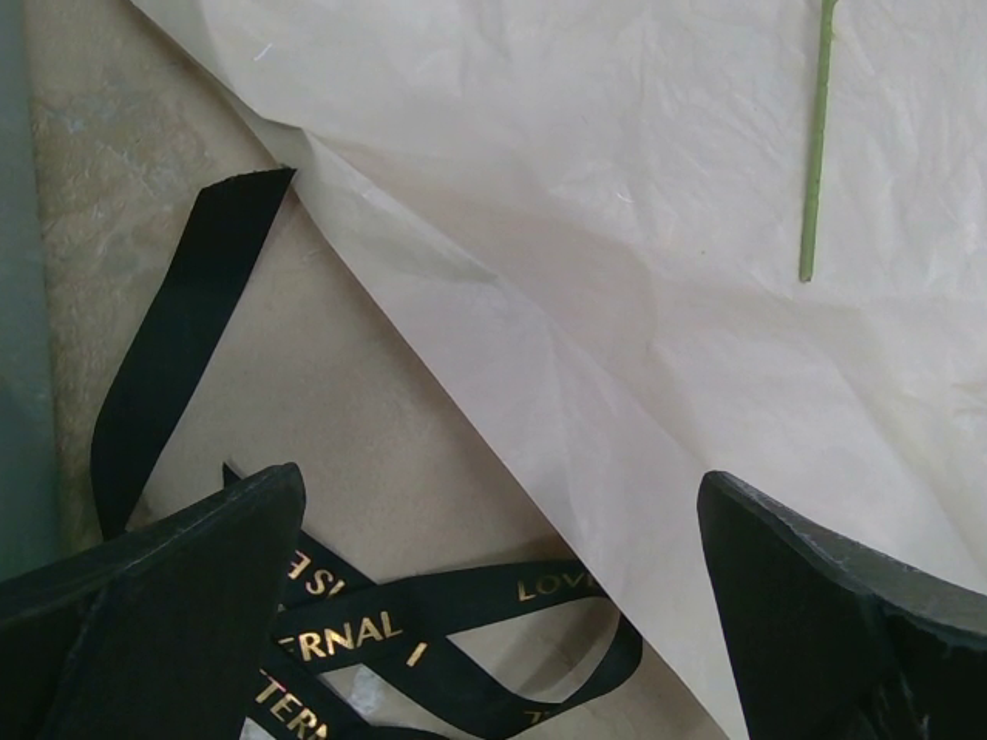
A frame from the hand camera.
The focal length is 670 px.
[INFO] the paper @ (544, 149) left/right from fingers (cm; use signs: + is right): 1.2
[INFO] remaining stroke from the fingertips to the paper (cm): 17.3
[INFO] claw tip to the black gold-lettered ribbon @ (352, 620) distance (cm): 12.8
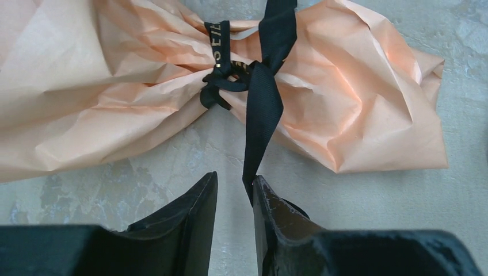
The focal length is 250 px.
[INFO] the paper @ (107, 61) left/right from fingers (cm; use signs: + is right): -6.8
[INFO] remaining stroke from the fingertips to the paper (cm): 3.9
